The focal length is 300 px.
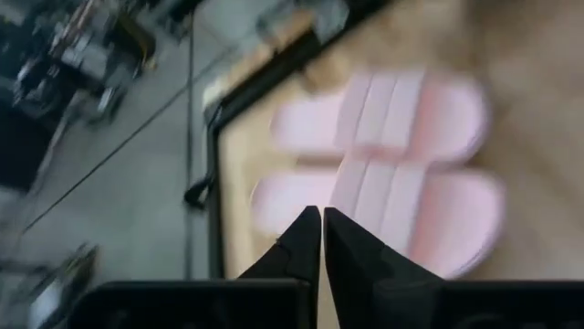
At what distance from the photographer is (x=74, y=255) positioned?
2.840m

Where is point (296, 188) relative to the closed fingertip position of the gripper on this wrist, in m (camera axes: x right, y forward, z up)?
(-0.009, 0.199, -0.003)

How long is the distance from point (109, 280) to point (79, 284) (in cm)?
45.5

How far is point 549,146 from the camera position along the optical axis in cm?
26.9

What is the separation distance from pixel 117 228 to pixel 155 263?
0.810 m

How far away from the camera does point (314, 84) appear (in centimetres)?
49.9

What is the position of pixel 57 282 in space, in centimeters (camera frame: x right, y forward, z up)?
(-206.2, 254.7, -100.2)

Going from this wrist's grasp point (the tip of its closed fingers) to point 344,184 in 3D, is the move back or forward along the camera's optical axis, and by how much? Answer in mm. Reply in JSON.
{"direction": "forward", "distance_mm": 140}

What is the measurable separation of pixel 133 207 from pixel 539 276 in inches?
112.09

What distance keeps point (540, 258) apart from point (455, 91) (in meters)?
0.155

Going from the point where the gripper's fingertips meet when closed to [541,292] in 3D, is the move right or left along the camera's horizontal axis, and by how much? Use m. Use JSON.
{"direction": "right", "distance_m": 0.019}

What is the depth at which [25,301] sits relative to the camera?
2763 mm

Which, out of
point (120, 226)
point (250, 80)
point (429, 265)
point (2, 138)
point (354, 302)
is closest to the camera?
point (354, 302)

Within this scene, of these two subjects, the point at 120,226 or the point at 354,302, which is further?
the point at 120,226

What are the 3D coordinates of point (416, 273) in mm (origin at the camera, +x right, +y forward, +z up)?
(25, 60, -22)

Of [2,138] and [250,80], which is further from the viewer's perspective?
[2,138]

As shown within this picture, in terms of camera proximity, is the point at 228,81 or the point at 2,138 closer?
the point at 228,81

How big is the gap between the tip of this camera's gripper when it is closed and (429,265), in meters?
0.154

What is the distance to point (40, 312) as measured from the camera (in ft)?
8.171

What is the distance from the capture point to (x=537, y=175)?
26.5cm

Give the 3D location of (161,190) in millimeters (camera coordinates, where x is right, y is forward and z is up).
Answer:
(-1090, 2421, -188)

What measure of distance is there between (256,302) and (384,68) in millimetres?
440

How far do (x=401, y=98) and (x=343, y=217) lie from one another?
202mm

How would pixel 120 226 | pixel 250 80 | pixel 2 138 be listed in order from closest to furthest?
pixel 250 80, pixel 120 226, pixel 2 138

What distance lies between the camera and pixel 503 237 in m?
0.261

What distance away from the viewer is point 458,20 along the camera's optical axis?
38.1 centimetres

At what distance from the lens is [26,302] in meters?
2.732
